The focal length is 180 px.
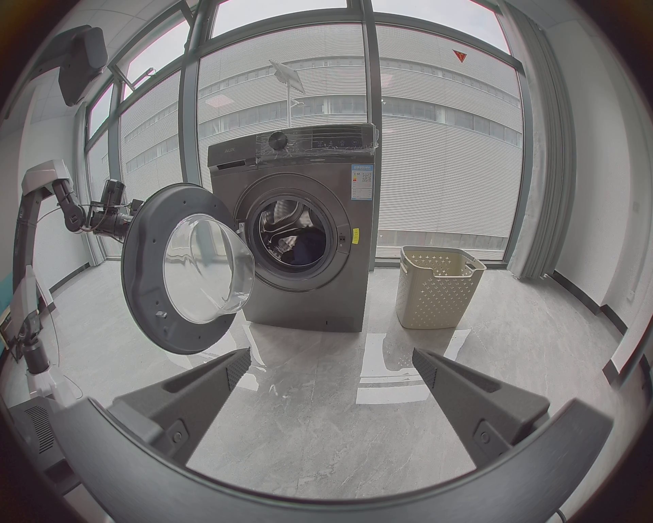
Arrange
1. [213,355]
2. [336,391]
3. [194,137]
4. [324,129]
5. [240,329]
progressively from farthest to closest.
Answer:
[194,137]
[240,329]
[213,355]
[336,391]
[324,129]

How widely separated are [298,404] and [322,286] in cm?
44.4

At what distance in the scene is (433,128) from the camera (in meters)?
0.94

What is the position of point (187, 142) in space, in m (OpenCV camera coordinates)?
(-1.137, -0.969, 1.032)

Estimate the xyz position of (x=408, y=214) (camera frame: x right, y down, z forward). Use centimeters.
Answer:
(61.7, -35.6, 125.8)

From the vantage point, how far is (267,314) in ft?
2.63

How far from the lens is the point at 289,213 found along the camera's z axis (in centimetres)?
61.1

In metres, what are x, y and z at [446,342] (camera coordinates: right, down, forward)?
(0.561, 0.385, 0.690)

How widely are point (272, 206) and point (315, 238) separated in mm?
194

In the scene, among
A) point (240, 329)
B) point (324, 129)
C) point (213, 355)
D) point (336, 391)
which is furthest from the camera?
point (240, 329)

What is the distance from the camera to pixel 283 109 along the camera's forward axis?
1.02 metres

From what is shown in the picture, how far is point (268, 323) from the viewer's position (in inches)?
32.65

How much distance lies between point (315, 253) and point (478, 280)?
0.72m

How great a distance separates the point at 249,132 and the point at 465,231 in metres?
1.92

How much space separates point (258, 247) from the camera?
2.185ft

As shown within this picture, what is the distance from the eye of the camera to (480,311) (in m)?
0.84

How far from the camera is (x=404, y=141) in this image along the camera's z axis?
3.326 ft

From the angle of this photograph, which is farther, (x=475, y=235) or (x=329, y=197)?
(x=475, y=235)

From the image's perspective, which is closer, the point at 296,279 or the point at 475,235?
the point at 296,279

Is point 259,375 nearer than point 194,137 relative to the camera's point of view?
Yes

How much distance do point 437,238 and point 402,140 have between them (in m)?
0.82

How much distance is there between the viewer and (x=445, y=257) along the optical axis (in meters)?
0.85

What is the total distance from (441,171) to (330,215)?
110.2cm
